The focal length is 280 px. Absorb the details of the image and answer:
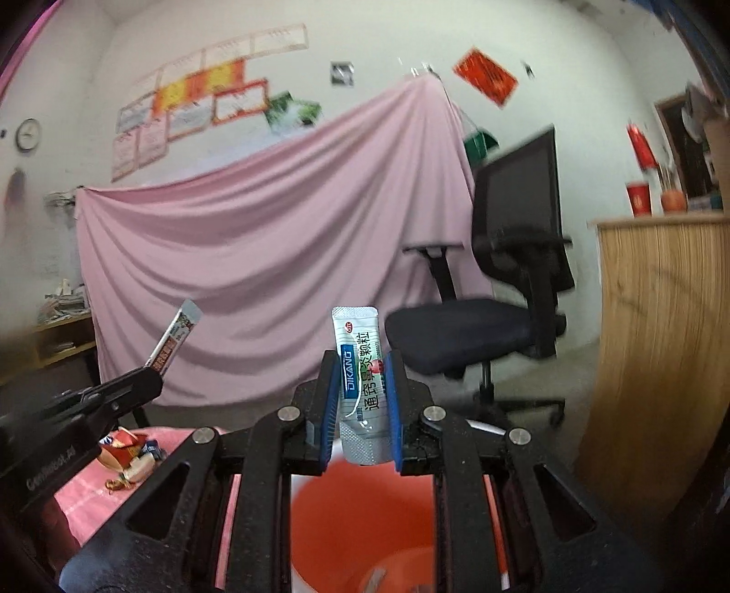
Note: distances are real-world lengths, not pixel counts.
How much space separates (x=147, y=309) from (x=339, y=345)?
1.210m

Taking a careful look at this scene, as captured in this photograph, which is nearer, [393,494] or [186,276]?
[393,494]

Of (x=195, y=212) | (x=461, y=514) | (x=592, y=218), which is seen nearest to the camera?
(x=461, y=514)

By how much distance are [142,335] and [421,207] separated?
1.299m

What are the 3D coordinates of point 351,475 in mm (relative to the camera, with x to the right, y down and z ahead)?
(-10, 231, 295)

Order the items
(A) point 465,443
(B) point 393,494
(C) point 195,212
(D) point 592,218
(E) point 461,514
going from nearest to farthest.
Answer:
(E) point 461,514
(A) point 465,443
(B) point 393,494
(C) point 195,212
(D) point 592,218

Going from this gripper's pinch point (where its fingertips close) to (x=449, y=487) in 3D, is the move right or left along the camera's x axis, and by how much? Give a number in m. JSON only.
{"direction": "right", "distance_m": 0.020}

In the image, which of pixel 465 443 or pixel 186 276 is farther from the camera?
pixel 186 276

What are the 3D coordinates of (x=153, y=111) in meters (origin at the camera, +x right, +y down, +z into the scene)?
(-1.089, -0.943, 0.934)

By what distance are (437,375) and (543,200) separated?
51.2 centimetres

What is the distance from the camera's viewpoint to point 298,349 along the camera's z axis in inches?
40.54

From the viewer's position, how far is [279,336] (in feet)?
3.357

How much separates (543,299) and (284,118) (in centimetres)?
116.4

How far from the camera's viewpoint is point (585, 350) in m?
1.185

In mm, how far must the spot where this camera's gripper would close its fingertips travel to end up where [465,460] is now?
76

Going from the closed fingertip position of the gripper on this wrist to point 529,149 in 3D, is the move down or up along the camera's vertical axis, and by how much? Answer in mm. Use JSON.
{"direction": "up", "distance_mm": 450}

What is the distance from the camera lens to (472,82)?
1063 mm

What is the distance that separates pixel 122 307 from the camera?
917 millimetres

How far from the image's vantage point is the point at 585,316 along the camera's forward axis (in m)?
1.217

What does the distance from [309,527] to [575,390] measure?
1227 mm

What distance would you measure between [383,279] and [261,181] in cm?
60.5

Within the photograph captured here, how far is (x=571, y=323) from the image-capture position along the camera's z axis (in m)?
1.211

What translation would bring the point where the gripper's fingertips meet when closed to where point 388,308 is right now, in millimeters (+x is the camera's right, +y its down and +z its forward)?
(103, 30, 920)

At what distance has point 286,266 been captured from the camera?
1.013 meters

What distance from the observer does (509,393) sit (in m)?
1.057

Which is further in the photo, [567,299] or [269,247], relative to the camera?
[567,299]

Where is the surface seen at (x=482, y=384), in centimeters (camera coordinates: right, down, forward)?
(37.9, 29.1, 77.3)
